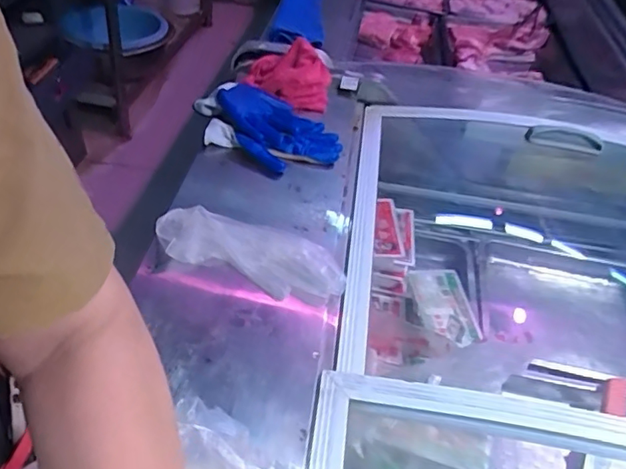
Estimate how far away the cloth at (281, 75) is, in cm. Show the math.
Edge pixels: (250, 66), (326, 107)
Physical size ≈ 16.2 cm
Apparent size = sqrt((326 - 250)^2 + (107 - 66)^2) = 86 px
Focal length ≈ 530 px
Distance from the camera = focal length * physical size / apparent size = 530 * 16.2 / 86 = 99.8 cm
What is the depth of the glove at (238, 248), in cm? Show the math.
Edge pixels: (156, 223), (345, 286)
Physical size ≈ 25.5 cm
Apparent size = sqrt((345 - 156)^2 + (286 - 223)^2) = 199 px
Distance from the camera = focal length * physical size / apparent size = 530 * 25.5 / 199 = 67.9 cm
